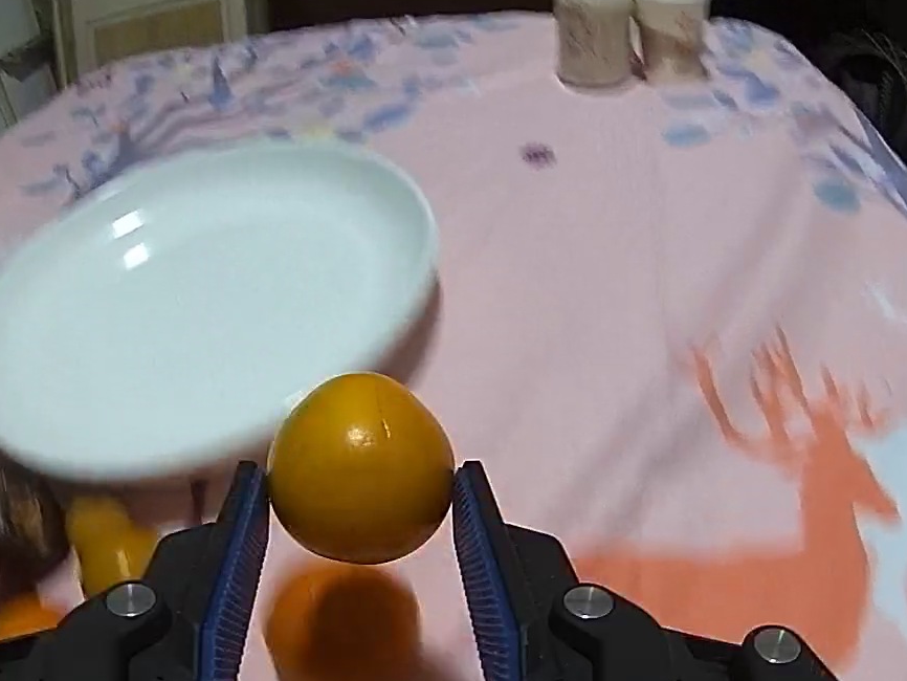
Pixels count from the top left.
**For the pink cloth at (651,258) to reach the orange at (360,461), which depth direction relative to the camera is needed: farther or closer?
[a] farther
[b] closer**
[b]

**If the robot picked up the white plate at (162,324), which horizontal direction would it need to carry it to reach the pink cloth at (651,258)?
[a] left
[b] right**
[b]

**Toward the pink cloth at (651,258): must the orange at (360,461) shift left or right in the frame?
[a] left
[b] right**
[b]

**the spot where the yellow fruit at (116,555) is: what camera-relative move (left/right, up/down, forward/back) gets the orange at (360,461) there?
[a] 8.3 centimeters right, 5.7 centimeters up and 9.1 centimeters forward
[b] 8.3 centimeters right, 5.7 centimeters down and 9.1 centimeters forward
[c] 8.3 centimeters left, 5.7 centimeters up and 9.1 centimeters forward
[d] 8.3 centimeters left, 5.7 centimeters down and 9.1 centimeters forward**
[d]

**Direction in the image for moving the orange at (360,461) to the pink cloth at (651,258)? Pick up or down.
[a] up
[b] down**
[a]

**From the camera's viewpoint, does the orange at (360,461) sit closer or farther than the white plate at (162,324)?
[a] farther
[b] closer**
[b]

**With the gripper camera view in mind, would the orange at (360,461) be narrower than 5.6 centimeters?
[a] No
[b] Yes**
[b]

